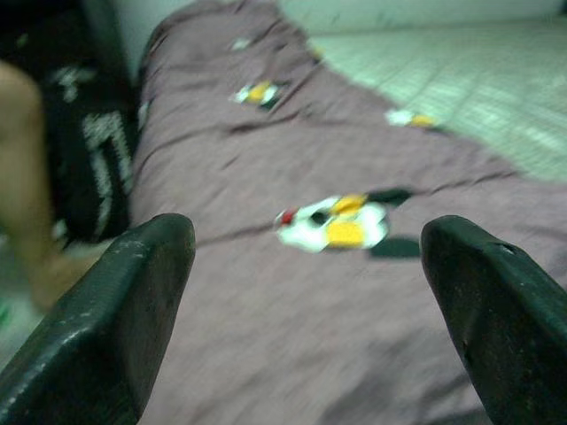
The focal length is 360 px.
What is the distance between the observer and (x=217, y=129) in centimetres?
56.3

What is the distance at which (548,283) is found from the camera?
0.064m

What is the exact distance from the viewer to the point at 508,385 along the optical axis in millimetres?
66

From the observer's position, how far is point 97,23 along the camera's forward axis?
94.0cm

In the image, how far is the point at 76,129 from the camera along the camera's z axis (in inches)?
37.86

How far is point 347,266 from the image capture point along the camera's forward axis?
29.1 centimetres

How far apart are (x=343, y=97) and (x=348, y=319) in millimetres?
498

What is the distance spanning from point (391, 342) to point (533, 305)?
18.1 centimetres

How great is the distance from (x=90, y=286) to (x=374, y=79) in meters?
0.883

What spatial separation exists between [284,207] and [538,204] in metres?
0.235

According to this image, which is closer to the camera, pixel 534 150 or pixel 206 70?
pixel 534 150

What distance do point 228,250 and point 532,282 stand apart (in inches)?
10.84

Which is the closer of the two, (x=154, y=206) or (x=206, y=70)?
(x=154, y=206)

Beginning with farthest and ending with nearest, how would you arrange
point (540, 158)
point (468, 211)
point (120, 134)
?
point (120, 134)
point (540, 158)
point (468, 211)

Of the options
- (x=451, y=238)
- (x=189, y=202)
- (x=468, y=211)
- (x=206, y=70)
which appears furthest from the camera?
(x=206, y=70)

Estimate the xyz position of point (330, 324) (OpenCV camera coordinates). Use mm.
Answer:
(29, 75, 241)

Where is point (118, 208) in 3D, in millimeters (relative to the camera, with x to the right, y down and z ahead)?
(-467, -11, 995)

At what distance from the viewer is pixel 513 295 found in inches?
2.51

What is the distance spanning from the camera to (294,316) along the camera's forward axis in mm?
250

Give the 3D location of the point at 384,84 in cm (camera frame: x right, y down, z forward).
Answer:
(22.1, -28.8, 80.8)

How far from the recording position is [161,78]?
85.7 centimetres

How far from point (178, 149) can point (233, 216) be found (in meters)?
0.205

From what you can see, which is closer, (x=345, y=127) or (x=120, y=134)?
(x=345, y=127)
